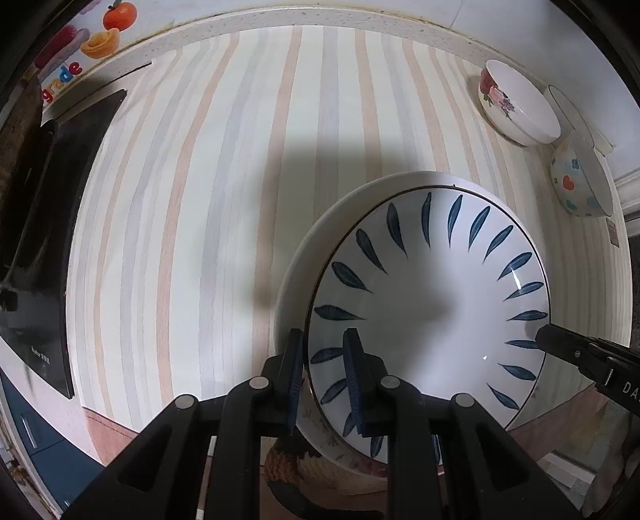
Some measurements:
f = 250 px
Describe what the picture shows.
A black gripper is over a stack of plates, the top one with blue leaf shapes, on a striped surface with a few bowls near the far right and a black appliance on the left.
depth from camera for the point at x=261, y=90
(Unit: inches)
8.1
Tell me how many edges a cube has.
Twelve edges
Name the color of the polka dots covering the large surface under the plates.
It has stripes, not polka dots
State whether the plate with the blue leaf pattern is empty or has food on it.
It is empty
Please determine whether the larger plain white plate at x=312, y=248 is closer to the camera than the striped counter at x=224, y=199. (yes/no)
yes
